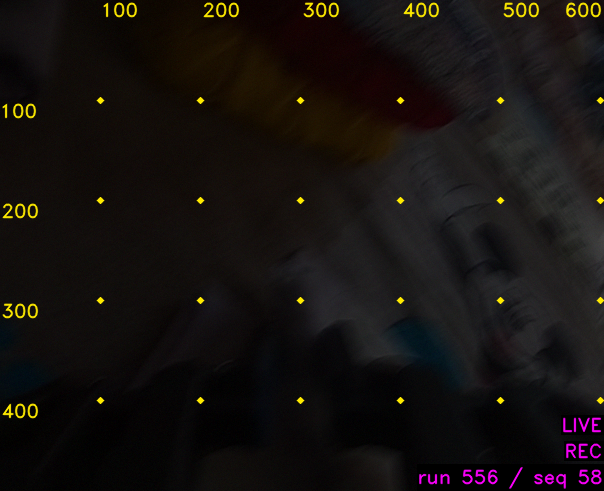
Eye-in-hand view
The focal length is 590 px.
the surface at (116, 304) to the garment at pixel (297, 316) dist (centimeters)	8
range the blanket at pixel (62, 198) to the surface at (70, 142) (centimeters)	3
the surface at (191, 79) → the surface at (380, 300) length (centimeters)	15
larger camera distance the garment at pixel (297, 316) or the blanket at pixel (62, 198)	blanket
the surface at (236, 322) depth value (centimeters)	23
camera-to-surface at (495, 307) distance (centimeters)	42
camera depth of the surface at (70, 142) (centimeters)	21
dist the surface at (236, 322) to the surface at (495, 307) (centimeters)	26
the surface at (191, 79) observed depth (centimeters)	26
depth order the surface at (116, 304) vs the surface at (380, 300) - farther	surface at (380, 300)
